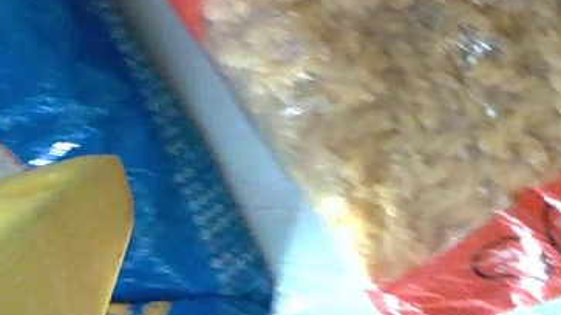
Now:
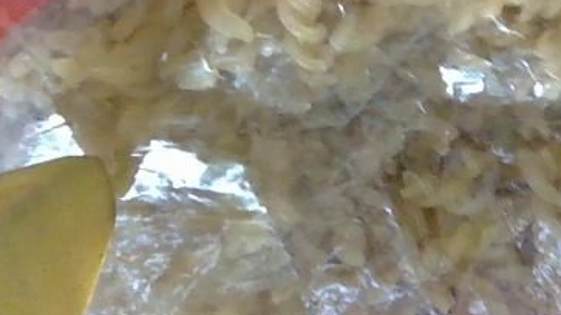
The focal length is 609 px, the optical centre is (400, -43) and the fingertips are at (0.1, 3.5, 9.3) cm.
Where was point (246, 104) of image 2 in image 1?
[327, 4]
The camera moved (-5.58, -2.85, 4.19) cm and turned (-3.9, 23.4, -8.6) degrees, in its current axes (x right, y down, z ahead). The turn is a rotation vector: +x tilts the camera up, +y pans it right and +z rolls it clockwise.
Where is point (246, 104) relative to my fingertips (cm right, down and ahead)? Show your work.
In image 1: (327, 4)
Lens distortion: small
Without the rotation = (327, 4) rotated by (3.9, -23.4, 8.6) degrees = (42, -68)
Parallax in x = 42 - 246 = -204 px
Pixels from centre = 42 - 400 = -358 px
Depth = (focal length · move right - pixels from centre · move ahead) / parallax = (609 · (-5.58) - (-358) · 4.19) / (-204) = (-3398.22 - (-1500.02)) / (-204) = -1898.2 / (-204) = 9.3 cm
Right of the camera = (x - centre x) · depth / focal length = (246 - 400) · 9.3 / 609 = -2.4 cm
Down from the camera = (y - centre y) · depth / focal length = (104 - (-43)) · 9.3 / 609 = 2.2 cm
Offset = (right, down, depth) - fingertips = (-2.4, 2.2, 9.3) - (0.1, 3.5, 9.3) = (-2.5, -1.3, 0.0) cm
Would closing now pinch that exact spot? maybe
